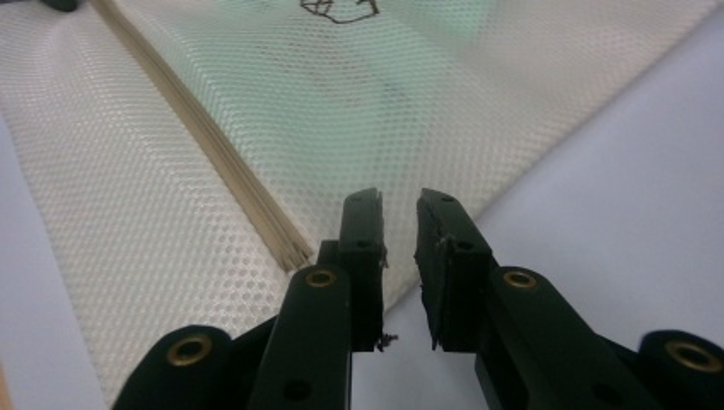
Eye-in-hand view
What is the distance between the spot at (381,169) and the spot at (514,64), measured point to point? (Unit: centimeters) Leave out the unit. 10.2
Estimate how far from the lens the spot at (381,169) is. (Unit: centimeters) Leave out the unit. 16.7
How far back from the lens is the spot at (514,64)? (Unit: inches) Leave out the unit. 7.9
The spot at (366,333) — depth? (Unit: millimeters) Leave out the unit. 79
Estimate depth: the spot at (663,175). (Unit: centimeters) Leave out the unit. 17.4
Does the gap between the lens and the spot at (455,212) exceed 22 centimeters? no
